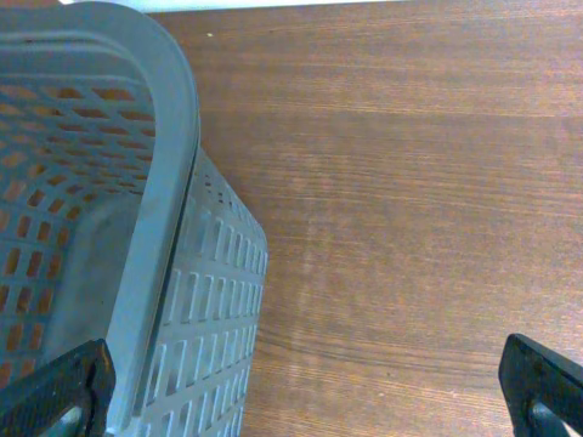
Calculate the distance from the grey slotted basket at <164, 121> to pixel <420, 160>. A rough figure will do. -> Roughly 32 cm
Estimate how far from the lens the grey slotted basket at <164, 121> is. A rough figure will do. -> Roughly 16 cm
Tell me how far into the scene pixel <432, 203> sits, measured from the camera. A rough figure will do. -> Roughly 40 cm
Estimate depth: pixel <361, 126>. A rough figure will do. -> Roughly 44 cm
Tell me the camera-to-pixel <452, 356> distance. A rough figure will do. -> Roughly 37 cm
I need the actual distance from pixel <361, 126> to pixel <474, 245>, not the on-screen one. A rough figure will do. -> Roughly 18 cm
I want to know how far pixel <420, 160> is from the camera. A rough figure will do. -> Roughly 42 cm
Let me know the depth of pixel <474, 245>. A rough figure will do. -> Roughly 38 cm
